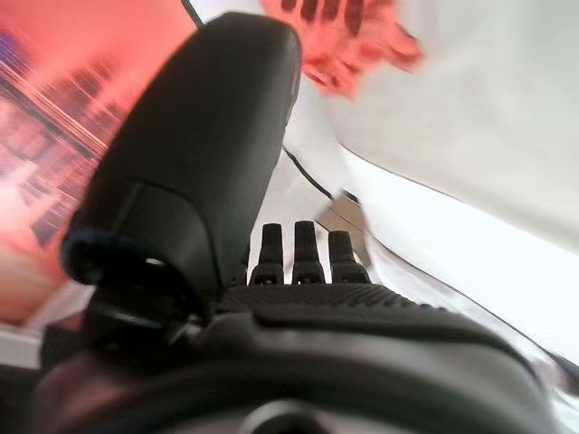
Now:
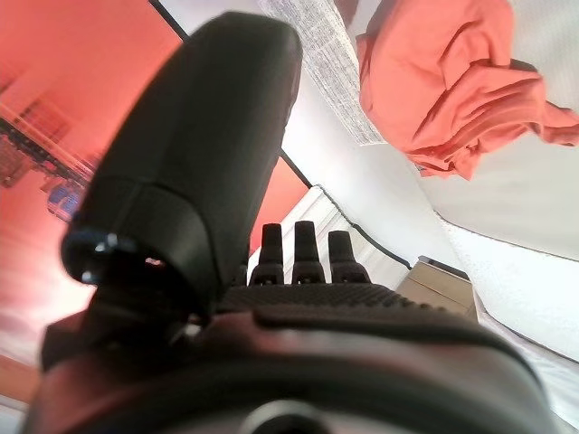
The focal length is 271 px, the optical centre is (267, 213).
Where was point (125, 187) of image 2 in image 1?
on the gripper
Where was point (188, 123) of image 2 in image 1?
on the gripper
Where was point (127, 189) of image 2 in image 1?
on the gripper
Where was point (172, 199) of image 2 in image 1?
on the gripper
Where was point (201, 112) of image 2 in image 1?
on the gripper
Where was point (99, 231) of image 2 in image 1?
on the gripper
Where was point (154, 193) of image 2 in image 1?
on the gripper
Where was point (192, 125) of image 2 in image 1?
on the gripper
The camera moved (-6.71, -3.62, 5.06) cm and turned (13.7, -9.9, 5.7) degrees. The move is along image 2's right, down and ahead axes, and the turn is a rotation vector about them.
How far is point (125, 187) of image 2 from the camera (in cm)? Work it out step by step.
In image 1: it moves with the camera, so can't triangulate
Depth ≈ 4.8 cm
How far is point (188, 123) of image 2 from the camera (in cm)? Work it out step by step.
In image 1: it moves with the camera, so can't triangulate
Depth ≈ 5.4 cm
